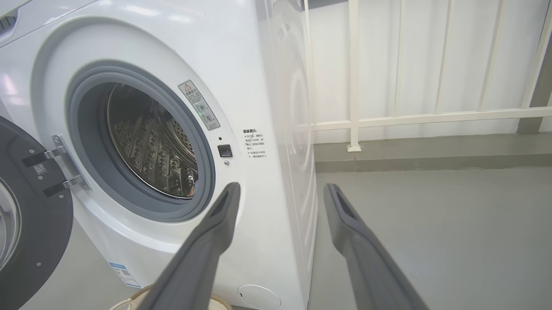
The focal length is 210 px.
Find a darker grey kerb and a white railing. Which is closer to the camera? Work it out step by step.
Darker grey kerb: pixel (158, 207), depth ~ 50.8 cm
White railing: pixel (357, 123), depth ~ 115.1 cm
Comparison: 50.8 < 115.1
Closer to the camera: darker grey kerb
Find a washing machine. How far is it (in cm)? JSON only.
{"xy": [142, 131], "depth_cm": 55.6}
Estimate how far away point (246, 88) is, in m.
0.28
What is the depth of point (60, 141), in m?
0.45
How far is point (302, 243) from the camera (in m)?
0.50
